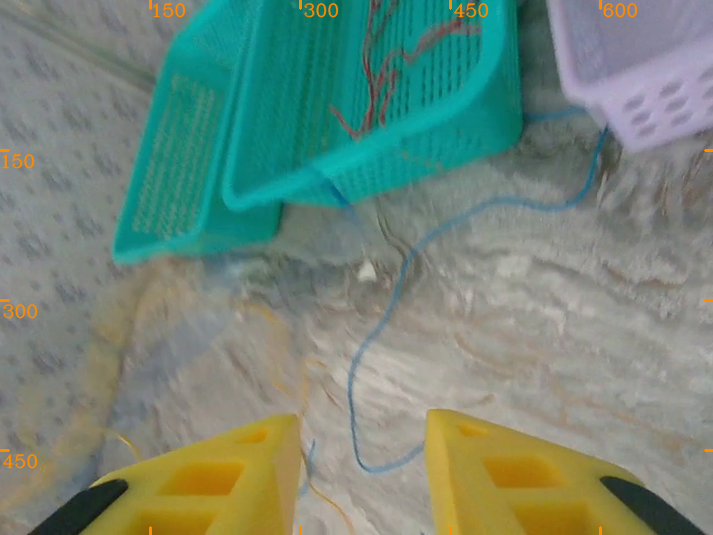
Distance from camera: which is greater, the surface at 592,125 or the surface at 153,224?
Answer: surface at 153,224
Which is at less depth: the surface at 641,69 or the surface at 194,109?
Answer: surface at 641,69
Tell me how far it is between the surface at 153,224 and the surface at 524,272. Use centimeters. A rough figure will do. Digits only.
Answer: 51
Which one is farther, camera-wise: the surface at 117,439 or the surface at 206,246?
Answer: surface at 117,439
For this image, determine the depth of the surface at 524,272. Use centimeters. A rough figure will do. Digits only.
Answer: 28
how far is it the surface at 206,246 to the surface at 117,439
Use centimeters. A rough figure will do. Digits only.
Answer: 37
